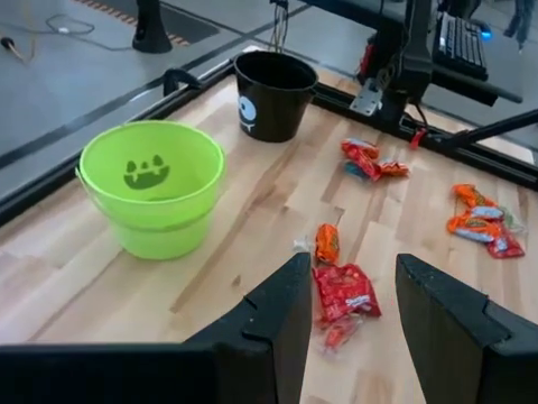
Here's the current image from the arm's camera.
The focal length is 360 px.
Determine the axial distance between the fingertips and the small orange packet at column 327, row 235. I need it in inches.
Roughly 14.6 inches ahead of the tips.

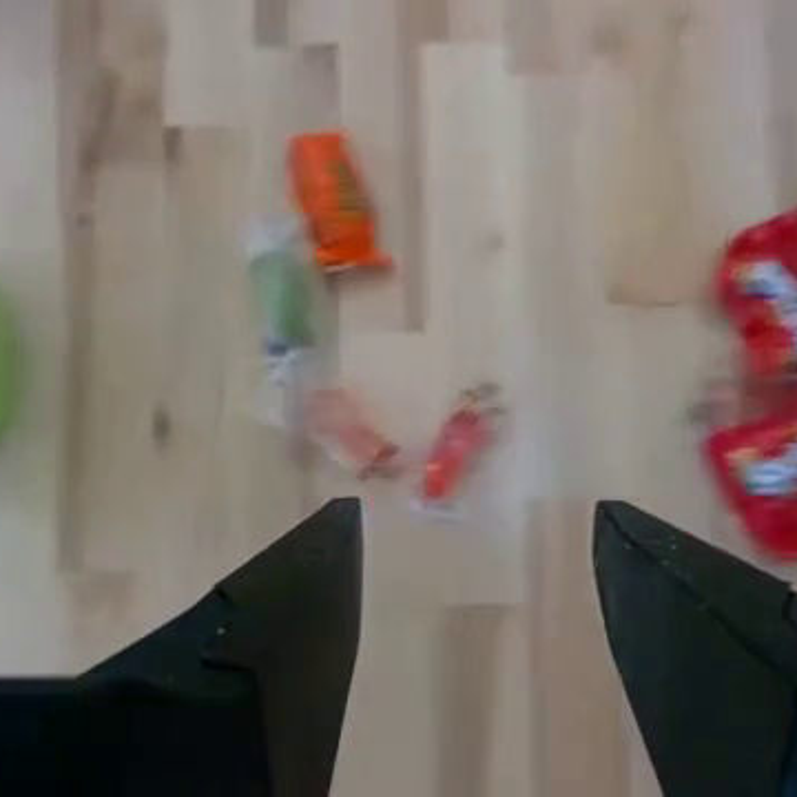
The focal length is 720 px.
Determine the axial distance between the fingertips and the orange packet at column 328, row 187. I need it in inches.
Roughly 10.2 inches ahead of the tips.

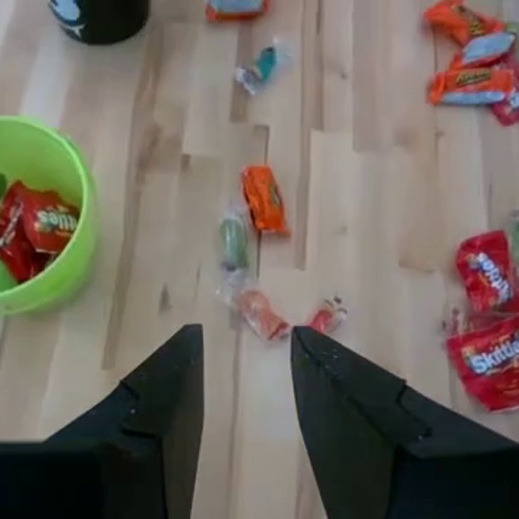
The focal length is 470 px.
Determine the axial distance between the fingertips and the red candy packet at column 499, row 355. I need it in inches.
Roughly 10.1 inches ahead of the tips.

